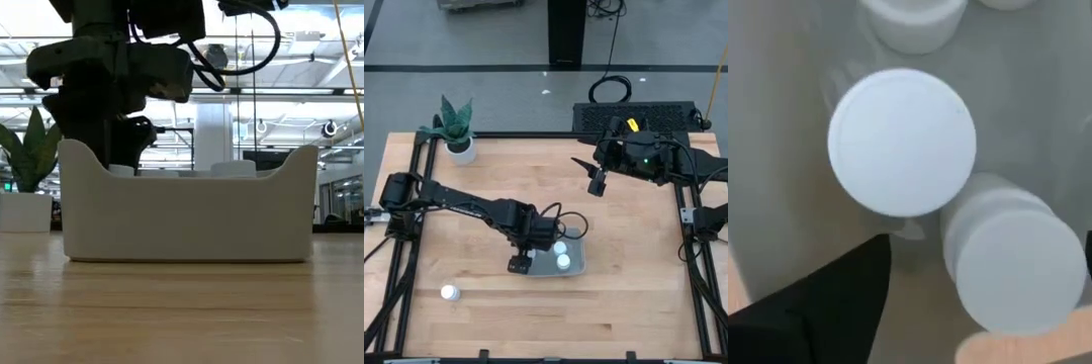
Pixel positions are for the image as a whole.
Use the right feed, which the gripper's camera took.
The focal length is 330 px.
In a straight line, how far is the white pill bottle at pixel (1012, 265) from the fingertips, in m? 0.027 m
